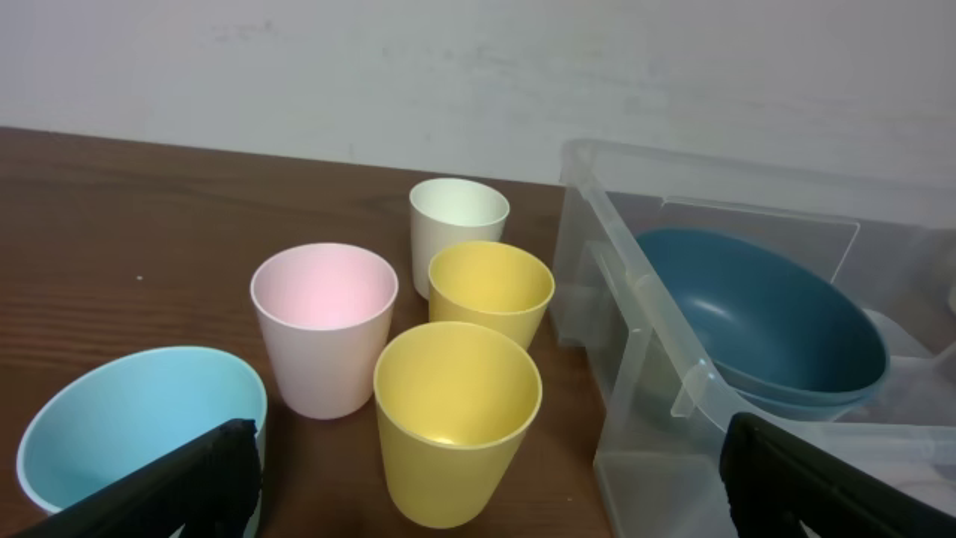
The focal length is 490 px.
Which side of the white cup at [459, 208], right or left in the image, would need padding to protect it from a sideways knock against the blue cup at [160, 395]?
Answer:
Left.
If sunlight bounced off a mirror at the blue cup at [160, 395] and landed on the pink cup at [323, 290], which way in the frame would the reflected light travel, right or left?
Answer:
Right.
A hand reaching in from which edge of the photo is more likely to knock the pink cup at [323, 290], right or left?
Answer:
Left.
